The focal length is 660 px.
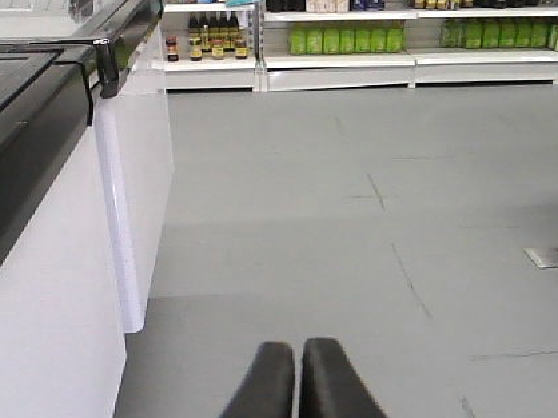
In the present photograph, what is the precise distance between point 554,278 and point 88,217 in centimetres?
155.9

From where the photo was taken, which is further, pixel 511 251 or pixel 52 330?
pixel 511 251

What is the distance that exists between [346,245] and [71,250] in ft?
4.66

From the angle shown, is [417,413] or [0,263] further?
[417,413]

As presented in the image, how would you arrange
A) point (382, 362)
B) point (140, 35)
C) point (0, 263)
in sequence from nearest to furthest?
point (0, 263)
point (140, 35)
point (382, 362)

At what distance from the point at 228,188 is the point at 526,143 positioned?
1392 mm

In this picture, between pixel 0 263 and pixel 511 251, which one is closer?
pixel 0 263

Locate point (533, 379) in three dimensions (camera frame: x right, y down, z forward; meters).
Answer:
(0.608, 0.410, 1.561)

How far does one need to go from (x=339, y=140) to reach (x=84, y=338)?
2330 mm

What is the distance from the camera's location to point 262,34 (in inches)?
154.19

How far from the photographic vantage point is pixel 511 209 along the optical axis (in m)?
2.34

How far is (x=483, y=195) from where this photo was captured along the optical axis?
2457mm

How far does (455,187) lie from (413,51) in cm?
169.0

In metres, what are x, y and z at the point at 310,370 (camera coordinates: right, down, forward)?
(0.005, 0.027, 0.108)

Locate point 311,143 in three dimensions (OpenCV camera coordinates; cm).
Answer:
(14.9, -29.9, 301.0)

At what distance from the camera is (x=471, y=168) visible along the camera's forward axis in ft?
8.86

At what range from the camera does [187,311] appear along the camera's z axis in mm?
1802

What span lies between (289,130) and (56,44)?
230.4 centimetres

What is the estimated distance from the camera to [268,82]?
379.7cm

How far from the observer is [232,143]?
303.1 cm

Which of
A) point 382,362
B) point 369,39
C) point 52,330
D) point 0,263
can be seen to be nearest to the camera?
point 0,263

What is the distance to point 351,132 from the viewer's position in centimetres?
314.0

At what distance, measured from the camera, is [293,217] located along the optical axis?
2319mm
